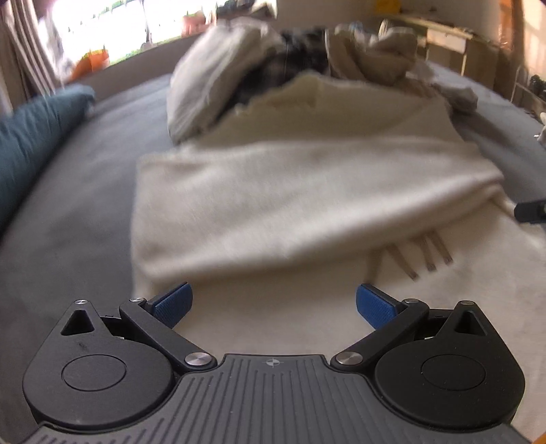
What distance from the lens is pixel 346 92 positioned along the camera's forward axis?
0.939 feet

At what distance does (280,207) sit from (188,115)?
239 mm

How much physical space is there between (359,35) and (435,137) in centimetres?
19.1

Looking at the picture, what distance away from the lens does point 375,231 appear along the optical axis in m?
0.19

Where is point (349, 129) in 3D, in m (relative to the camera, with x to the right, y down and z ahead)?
(0.095, -0.121, 0.298)

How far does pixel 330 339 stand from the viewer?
161mm

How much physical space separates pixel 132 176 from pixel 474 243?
0.45 meters

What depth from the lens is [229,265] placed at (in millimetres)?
188

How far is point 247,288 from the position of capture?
0.19m

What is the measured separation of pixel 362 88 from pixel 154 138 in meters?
0.36

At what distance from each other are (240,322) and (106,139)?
549mm

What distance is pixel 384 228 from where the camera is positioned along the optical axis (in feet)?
0.64

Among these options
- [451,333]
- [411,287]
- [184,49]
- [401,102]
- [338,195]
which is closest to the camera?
[451,333]

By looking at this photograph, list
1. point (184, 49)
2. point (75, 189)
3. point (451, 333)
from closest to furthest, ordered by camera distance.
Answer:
point (451, 333), point (75, 189), point (184, 49)

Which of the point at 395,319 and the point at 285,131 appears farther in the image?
the point at 285,131

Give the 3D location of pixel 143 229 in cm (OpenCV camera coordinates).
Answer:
(-12.1, 0.3, 21.6)

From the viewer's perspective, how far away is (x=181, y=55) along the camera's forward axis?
4.007ft

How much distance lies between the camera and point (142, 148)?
403mm

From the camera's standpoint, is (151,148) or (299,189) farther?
(151,148)

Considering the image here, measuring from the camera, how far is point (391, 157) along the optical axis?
256 mm

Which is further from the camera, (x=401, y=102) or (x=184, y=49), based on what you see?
(x=184, y=49)

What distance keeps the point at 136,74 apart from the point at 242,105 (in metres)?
1.38

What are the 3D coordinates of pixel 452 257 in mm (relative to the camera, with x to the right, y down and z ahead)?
(159, 28, 186)
